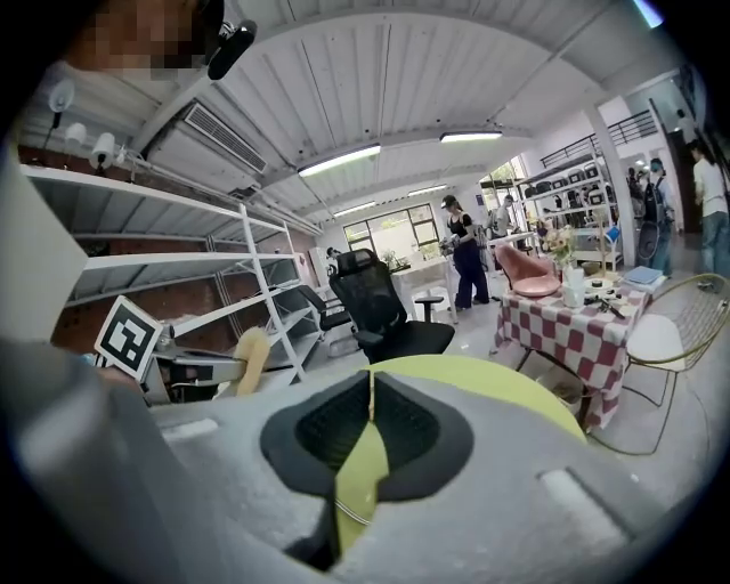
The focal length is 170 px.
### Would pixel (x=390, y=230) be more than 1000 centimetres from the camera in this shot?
No.

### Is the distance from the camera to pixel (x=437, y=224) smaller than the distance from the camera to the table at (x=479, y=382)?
No.

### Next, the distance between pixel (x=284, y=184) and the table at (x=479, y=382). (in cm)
About 373 centimetres.

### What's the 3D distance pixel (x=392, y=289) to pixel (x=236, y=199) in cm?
About 263 centimetres.

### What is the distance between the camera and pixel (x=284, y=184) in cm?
About 276 centimetres.

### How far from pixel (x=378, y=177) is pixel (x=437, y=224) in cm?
About 226 centimetres.

